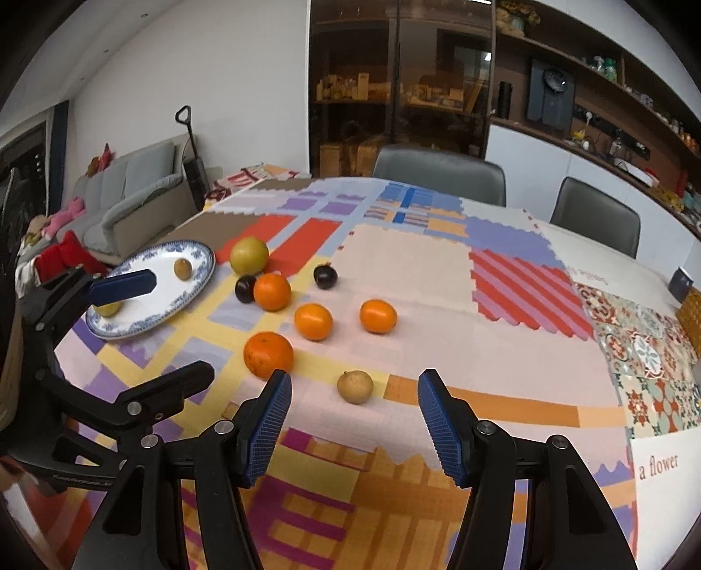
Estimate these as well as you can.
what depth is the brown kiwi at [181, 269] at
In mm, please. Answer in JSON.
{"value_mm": 292}
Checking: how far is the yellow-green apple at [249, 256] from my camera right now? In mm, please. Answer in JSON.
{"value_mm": 295}
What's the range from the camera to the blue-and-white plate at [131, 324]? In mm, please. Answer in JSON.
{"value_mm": 232}
